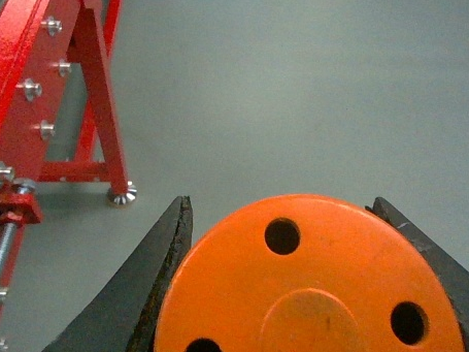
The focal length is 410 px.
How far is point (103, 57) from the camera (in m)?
0.74
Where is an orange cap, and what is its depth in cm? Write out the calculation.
Pixel: (308, 287)
Edge pixels: (173, 276), (436, 276)
Span in the image = 436 - 173 = 263 px
Actual span ~ 4.2 cm
Distance from the camera = focal length * actual span / span in the image = 410 * 4.2 / 263 = 6.5 cm
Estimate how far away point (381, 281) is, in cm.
6.4
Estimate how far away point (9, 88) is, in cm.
32.8
